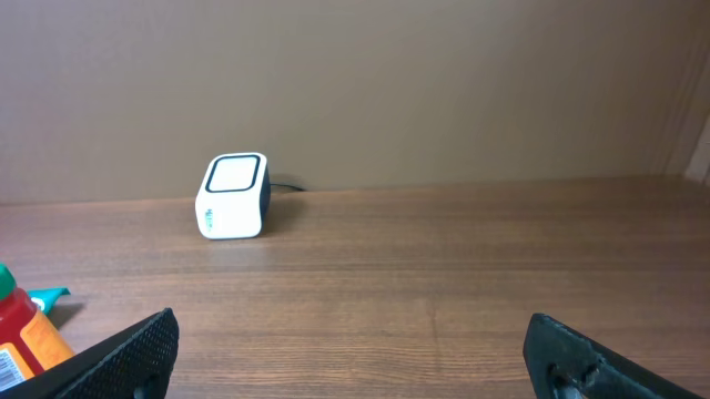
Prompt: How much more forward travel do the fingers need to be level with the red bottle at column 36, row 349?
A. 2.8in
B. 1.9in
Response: A

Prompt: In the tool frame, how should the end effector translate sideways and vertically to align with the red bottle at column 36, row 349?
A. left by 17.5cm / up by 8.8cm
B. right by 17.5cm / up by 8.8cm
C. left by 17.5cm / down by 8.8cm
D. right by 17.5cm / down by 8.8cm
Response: C

